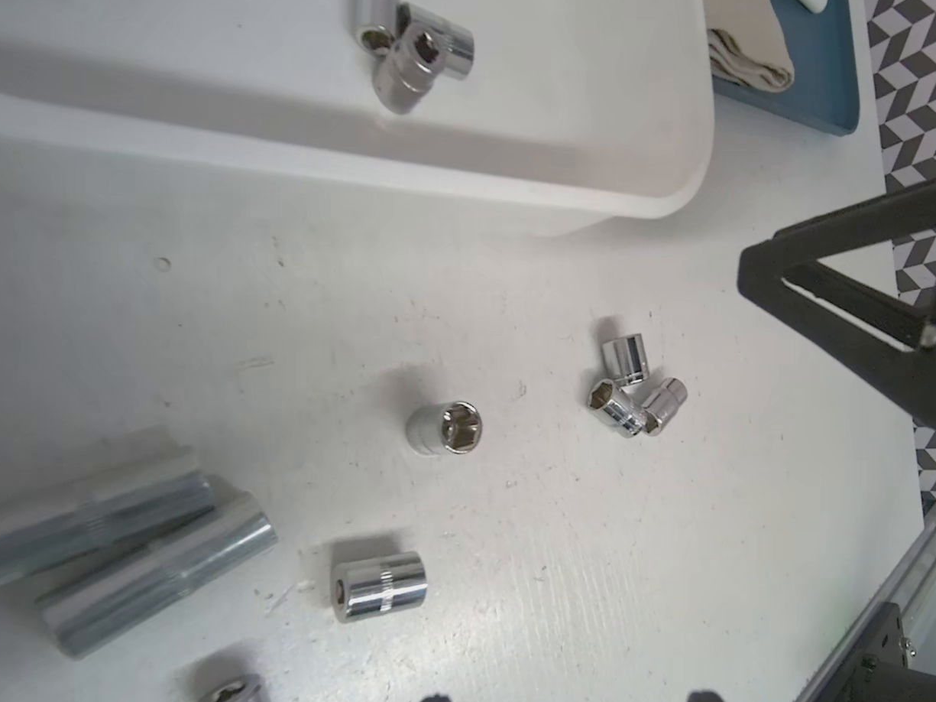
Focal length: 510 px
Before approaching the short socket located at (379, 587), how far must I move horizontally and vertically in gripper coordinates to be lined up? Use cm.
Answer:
4.8 cm to the left, then 3.2 cm down.
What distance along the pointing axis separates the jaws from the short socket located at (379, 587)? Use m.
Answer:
0.056 m.
